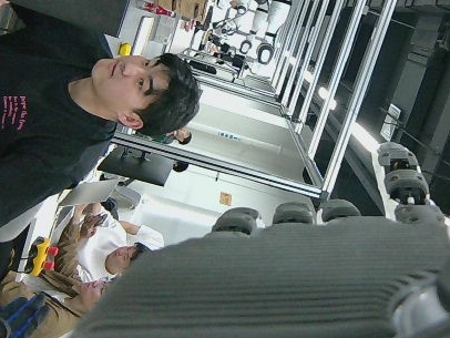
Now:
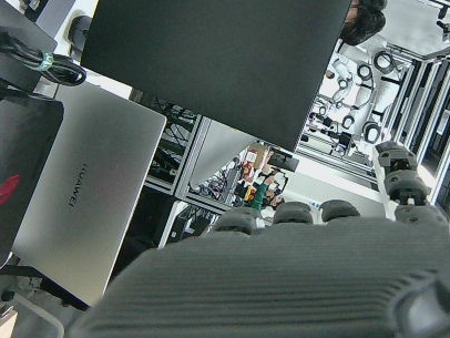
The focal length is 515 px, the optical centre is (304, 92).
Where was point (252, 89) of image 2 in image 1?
out of view
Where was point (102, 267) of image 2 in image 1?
out of view
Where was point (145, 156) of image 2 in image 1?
out of view
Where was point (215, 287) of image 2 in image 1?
on the gripper
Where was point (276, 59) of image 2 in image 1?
out of view
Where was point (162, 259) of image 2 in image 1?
on the gripper
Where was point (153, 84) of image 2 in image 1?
out of view
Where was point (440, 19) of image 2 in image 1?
out of view
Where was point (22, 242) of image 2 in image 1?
out of view
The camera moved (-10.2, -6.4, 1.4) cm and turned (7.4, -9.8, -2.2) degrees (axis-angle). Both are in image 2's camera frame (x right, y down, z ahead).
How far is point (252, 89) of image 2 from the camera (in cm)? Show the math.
In image 1: out of view, so can't triangulate
Estimated depth ≈ 64.2 cm
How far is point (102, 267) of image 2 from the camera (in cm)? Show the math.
In image 1: out of view, so can't triangulate
Estimated depth ≈ 78.2 cm
